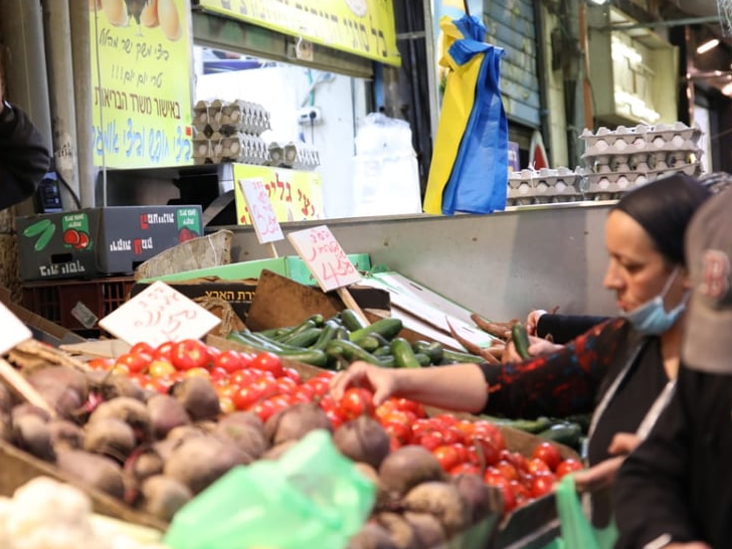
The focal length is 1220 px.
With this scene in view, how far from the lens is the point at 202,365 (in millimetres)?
3296

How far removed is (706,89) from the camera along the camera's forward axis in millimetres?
21707

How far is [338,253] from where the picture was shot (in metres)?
5.04

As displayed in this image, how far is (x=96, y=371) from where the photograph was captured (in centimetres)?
293

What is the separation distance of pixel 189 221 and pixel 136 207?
1.45 ft

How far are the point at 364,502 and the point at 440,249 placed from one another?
4.75 meters

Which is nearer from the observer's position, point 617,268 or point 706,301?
point 706,301

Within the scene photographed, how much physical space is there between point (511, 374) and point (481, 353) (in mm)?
2027

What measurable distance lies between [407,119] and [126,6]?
4.93m

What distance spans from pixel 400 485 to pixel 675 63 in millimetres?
18311

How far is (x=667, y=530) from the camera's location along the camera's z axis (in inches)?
76.4

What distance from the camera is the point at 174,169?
24.2ft

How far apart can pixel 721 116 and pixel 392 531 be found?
21.8 metres

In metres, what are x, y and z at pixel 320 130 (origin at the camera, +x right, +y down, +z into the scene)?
(-0.45, -1.40, 11.85)

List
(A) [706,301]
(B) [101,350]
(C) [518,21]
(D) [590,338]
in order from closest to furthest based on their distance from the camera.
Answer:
(A) [706,301] → (D) [590,338] → (B) [101,350] → (C) [518,21]

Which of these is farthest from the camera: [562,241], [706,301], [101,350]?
[562,241]

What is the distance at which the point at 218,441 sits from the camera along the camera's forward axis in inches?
87.5

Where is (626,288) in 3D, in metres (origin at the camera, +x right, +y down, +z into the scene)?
(0.55, 0.03, 2.60)

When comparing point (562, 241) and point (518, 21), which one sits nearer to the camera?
point (562, 241)

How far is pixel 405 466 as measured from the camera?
7.74 feet

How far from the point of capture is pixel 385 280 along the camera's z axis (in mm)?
6222

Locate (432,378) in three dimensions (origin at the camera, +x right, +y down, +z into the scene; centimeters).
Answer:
(17, 27, 322)

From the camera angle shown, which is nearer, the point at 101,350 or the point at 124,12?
the point at 101,350
